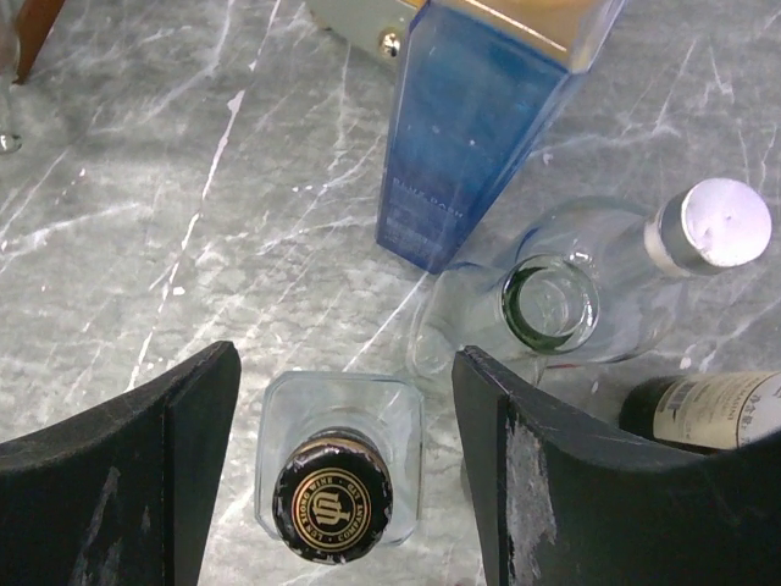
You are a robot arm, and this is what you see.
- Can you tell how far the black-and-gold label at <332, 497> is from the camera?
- It's about 0.121 m away.
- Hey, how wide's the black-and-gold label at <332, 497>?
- It's about 0.018 m across.
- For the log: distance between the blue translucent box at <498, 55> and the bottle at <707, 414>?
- Around 0.253 m, point to point.
